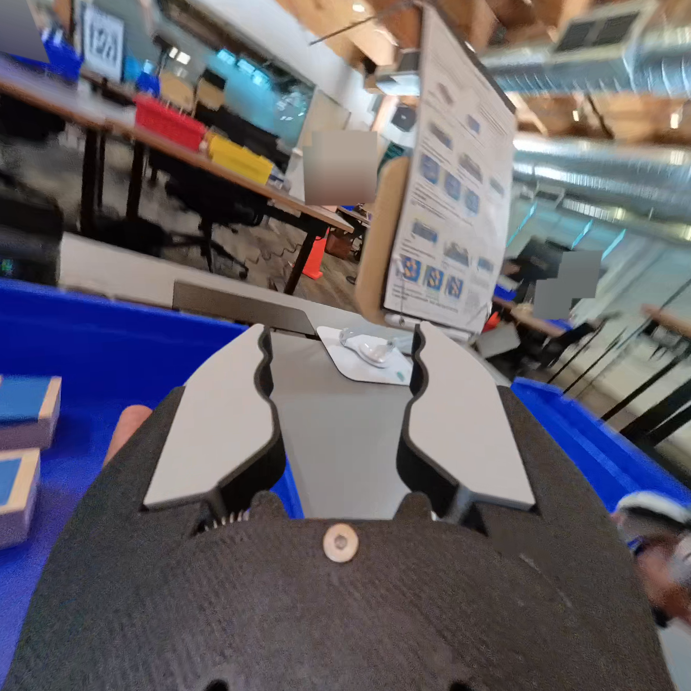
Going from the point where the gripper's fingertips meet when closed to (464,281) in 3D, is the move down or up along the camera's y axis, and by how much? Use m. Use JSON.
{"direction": "up", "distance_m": 0.105}

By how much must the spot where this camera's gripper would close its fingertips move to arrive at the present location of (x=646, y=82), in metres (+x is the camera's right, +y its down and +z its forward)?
(2.316, -2.017, 2.087)

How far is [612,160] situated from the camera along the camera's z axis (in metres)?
4.09

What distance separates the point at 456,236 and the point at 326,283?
2.88 meters

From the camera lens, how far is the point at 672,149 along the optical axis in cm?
397.8

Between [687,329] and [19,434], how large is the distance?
2.15m

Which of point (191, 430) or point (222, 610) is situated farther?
point (191, 430)

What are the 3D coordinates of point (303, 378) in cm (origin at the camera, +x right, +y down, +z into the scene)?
(-6.5, 5.1, 45.0)

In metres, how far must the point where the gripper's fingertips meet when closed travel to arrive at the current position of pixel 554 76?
4.03

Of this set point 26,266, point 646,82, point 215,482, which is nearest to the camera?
point 215,482

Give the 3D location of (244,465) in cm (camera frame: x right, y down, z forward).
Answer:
(-2.3, 2.8, 6.6)

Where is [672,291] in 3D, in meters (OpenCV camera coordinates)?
(5.618, -0.925, 4.981)

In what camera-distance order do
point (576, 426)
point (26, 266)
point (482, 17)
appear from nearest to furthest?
point (26, 266) < point (576, 426) < point (482, 17)

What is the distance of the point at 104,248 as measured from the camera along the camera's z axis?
490mm

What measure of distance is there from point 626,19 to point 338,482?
371.3 cm

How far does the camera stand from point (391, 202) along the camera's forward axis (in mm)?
399

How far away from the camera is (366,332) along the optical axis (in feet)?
2.37

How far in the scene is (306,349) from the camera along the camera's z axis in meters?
0.52

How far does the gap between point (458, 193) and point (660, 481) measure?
0.66 meters

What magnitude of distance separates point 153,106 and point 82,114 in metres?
0.26

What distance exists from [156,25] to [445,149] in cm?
717.1

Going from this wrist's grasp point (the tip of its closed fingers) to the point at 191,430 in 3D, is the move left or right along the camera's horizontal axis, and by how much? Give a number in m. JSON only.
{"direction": "left", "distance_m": 0.038}

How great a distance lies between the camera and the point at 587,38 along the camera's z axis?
7.561ft

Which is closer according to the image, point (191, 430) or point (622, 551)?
point (622, 551)

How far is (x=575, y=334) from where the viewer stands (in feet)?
10.23

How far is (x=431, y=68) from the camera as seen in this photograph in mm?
418

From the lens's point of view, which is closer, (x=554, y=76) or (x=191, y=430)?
(x=191, y=430)
